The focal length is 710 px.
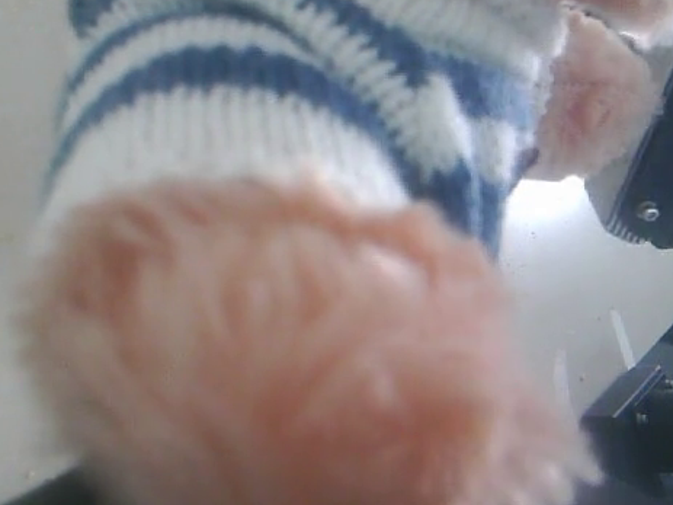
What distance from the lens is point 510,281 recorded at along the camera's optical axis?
1.714 feet

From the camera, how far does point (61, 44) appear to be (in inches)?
11.68

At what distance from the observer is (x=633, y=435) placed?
54.5 centimetres

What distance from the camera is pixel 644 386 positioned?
1.887ft

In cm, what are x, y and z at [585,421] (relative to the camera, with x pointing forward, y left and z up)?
(56.3, -18.9, -12.7)

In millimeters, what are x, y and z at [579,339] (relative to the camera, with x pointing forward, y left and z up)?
(584, -193, -69)

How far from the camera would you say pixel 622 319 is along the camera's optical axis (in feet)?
2.145

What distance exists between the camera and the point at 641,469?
544 millimetres

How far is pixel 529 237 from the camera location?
0.559 m

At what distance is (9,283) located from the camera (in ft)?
0.858

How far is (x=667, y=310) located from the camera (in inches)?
29.12
